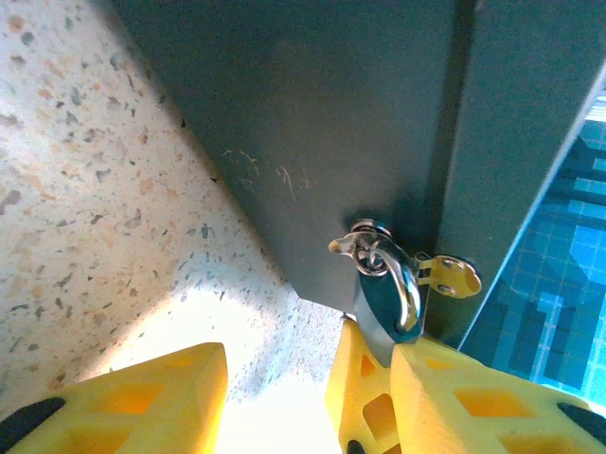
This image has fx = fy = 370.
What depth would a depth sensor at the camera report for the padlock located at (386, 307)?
93 mm.
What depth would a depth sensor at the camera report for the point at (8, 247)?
65 mm.
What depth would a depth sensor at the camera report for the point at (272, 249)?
138 mm.
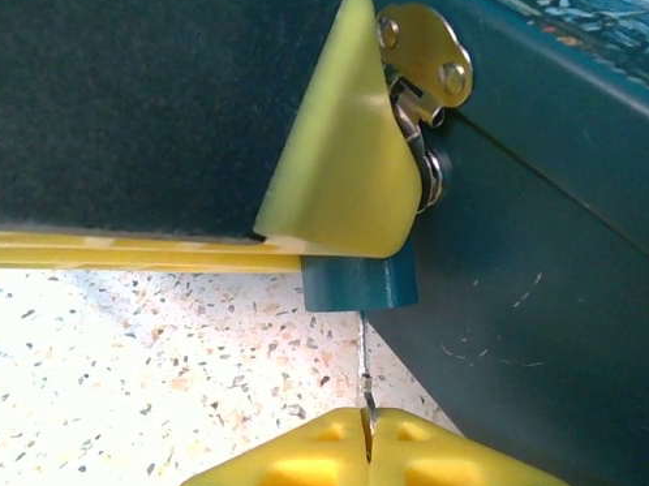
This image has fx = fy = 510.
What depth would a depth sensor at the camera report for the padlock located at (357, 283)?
84 mm.
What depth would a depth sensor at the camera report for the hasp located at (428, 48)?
78 mm.
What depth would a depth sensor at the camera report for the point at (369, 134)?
68 mm.
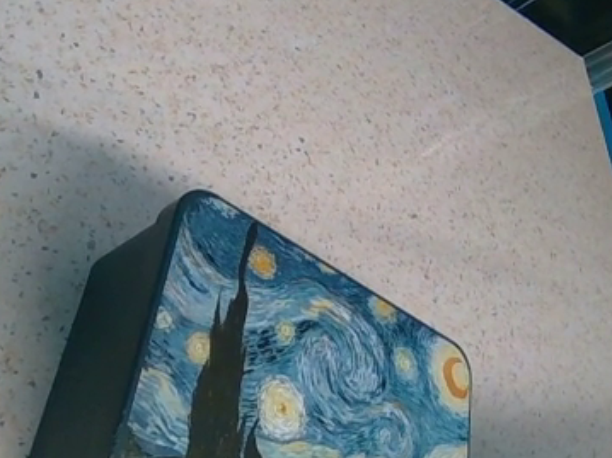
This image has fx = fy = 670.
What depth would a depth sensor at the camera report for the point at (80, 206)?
292 mm.
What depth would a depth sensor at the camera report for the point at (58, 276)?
272 mm.
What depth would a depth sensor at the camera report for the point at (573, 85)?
797 mm.
